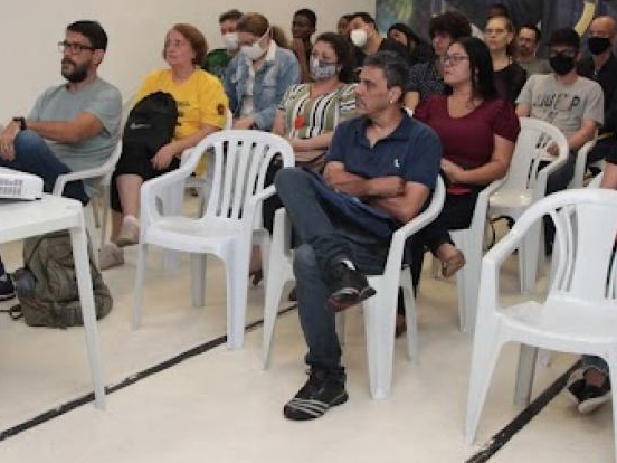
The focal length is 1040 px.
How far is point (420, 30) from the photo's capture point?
376 inches

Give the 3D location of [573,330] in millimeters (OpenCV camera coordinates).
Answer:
(782, 291, 3106)

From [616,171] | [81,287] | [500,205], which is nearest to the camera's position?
[81,287]

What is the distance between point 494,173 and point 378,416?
1.27m

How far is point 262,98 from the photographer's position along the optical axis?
5798mm

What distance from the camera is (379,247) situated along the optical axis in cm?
362

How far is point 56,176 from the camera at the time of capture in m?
4.41

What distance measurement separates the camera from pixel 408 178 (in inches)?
146

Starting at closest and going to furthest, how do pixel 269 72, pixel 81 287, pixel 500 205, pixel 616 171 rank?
pixel 81 287 < pixel 616 171 < pixel 500 205 < pixel 269 72

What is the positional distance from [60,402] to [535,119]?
9.54ft

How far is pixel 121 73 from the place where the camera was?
665cm

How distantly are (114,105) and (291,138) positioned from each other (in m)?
0.82

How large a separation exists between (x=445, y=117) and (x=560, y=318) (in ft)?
4.55

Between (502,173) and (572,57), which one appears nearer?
(502,173)

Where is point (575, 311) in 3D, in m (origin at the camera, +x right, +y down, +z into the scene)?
(0.83, 0.25, 3.27)

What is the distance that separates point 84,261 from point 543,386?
168 cm

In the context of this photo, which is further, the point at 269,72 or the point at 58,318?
the point at 269,72

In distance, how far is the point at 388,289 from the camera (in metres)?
3.55

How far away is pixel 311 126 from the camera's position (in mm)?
4813

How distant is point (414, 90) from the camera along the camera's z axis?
226 inches

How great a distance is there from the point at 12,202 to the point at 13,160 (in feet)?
3.52

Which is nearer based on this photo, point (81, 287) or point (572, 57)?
point (81, 287)

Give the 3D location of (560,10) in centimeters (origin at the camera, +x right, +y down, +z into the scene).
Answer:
(212, -186, 882)
